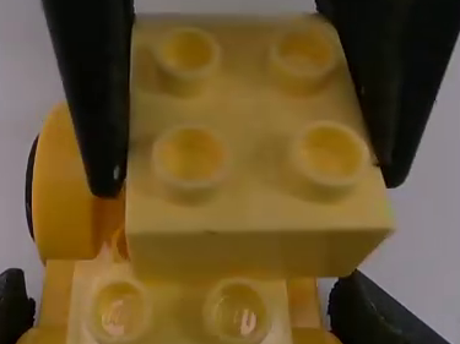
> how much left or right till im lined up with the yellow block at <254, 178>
1.0 centimetres to the right
